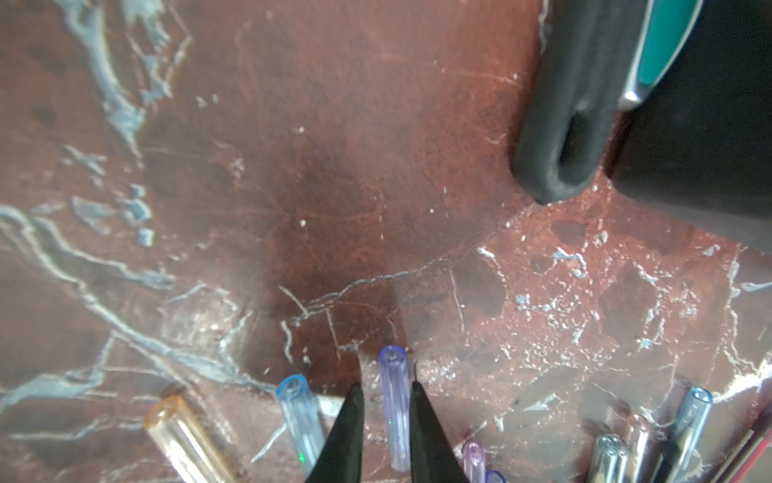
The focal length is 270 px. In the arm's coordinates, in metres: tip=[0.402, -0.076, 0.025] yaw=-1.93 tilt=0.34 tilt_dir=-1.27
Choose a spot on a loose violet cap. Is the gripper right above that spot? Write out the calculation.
Loose violet cap: at (394, 409)
Going straight down, the gripper lands at: (384, 388)
Gap right in the image ≈ 0.004 m
Gap up in the image ≈ -0.009 m
Image right, in the arm's axes = (cos(yaw), sin(yaw)) = (cos(-1.93), sin(-1.93)) = (-0.352, -0.936)
Image up, in the arm's axes = (-sin(yaw), cos(yaw)) = (0.936, -0.352)
Move = gap right × image right + gap up × image up = 0.004 × (-0.352, -0.936) + (-0.009) × (0.936, -0.352) = (-0.010, -0.001) m
Target = tip + move = (0.402, -0.076) + (-0.010, -0.001) = (0.392, -0.077) m
Distance to move = √((-0.010)² + (-0.001)²) = 0.010 m
Lined up (within 0.02 m)? 0.010 < 0.02, so yes
